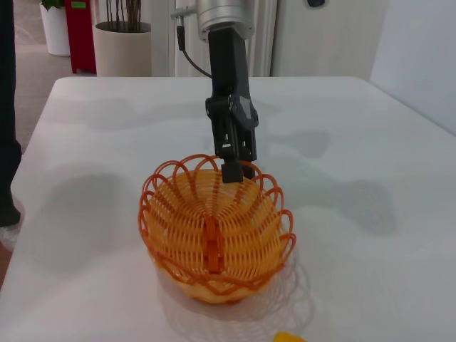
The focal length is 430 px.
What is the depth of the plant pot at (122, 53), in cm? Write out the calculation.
Real size ≈ 28.5 cm
Opposite edges: (95, 49), (150, 49)
Apparent size = 150 - 95 = 55 px
Distance from the camera = focal length × real size / apparent size = 430 × 28.5 / 55 = 222.8 cm
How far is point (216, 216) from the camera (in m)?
0.421
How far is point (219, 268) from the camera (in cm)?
35.5
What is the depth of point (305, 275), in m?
0.362
